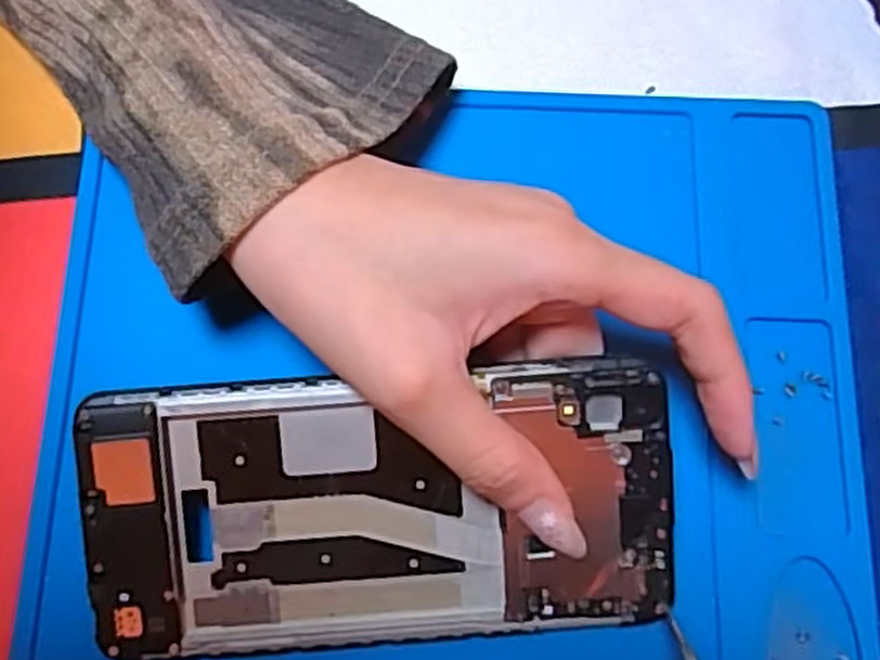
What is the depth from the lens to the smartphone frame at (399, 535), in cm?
22.5
